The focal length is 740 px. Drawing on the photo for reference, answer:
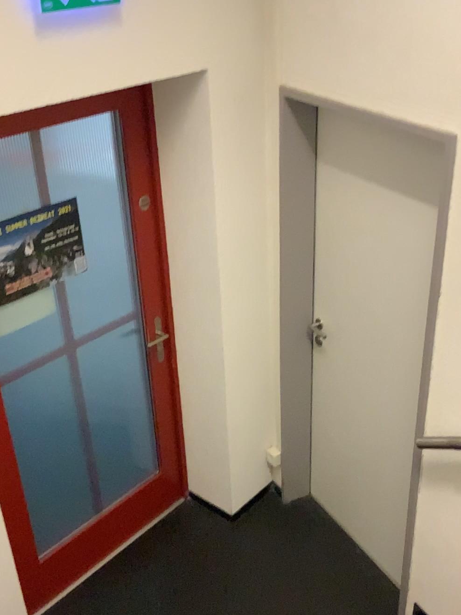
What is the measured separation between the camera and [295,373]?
3449mm

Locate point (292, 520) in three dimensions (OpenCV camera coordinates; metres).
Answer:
(0.30, 1.05, 3.61)

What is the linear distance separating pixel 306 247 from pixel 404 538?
1242 mm

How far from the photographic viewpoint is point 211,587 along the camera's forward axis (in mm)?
3254

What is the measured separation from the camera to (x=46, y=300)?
115 inches

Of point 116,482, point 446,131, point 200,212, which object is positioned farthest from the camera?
point 116,482

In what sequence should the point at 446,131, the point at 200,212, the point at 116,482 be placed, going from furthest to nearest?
1. the point at 116,482
2. the point at 200,212
3. the point at 446,131

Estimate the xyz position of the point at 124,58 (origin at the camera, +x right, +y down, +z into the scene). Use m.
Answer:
(-0.33, -0.78, 2.38)

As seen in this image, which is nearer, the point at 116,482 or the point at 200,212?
the point at 200,212

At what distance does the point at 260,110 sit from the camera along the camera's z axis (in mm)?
2947

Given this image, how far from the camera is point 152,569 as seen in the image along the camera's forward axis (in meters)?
3.36

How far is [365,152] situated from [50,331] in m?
1.39

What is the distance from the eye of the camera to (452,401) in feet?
7.77

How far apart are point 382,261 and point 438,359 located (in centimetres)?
55

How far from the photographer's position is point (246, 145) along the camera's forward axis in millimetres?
2995

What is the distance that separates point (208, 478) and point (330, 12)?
216 cm

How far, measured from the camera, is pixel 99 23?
2.28 m

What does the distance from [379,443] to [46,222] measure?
1.60m

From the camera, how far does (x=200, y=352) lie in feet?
10.9

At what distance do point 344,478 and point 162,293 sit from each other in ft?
3.94

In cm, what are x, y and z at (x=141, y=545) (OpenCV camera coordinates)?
(-43, 113, 350)
